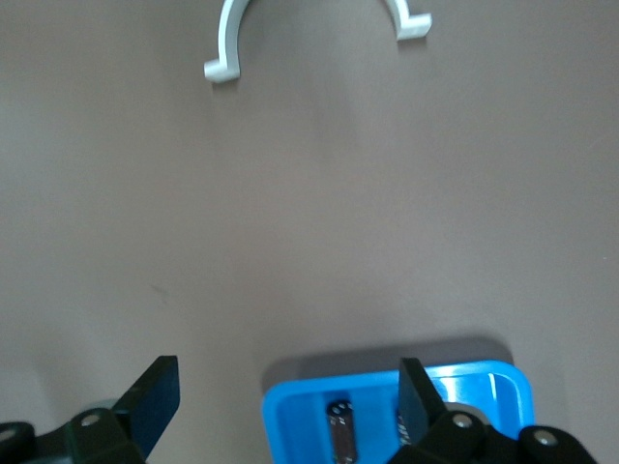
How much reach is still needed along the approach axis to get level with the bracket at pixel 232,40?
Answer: 197 millimetres
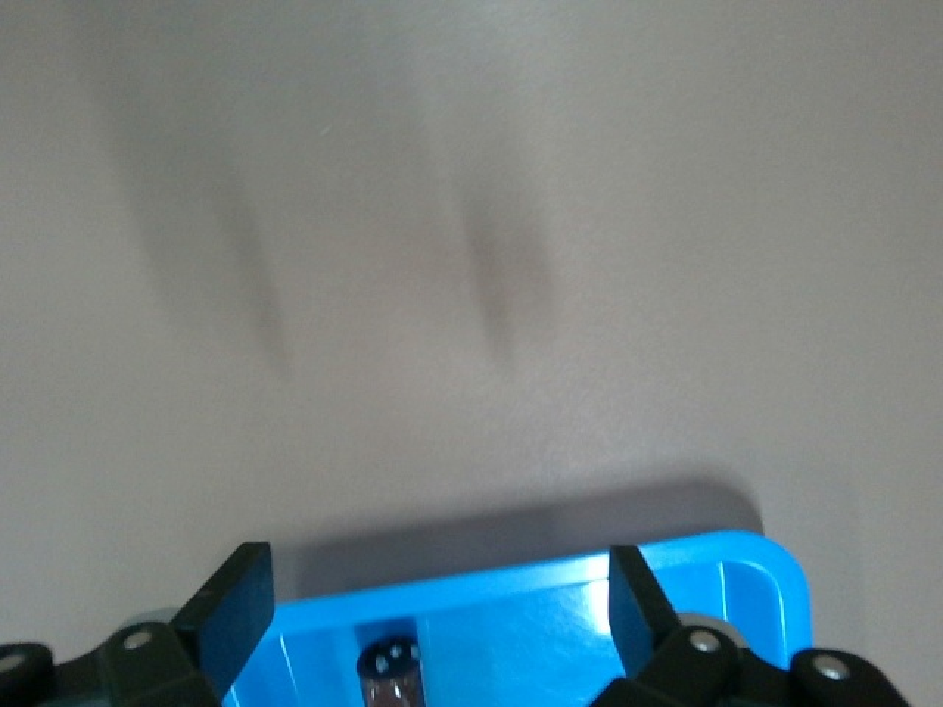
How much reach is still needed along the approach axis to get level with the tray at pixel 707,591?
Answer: 102 millimetres
